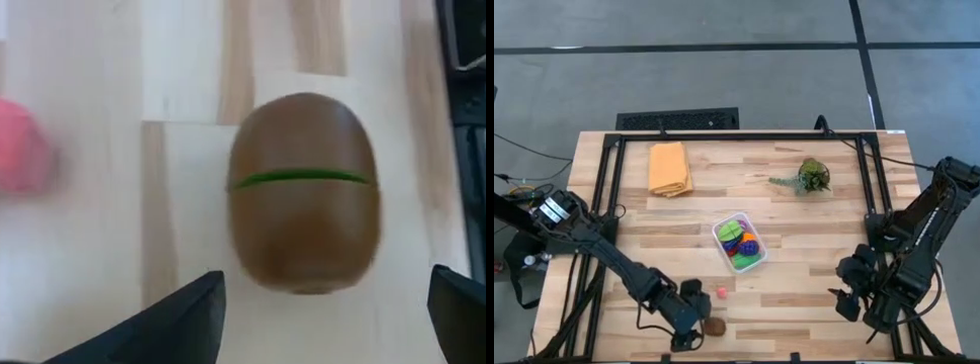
**Question:** What's the depth to the brown kiwi @ x=306, y=192 in mm?
**Answer:** 112

**Question:** Estimate the left/right move needed to align the gripper with the brown kiwi @ x=306, y=192. Use mm. Positive means right.
**Answer:** -5

**Question:** Robot, how far up or down in your own frame do you need to shift to line up with the brown kiwi @ x=306, y=192 in mm? Count up as positive.
**Answer:** +24

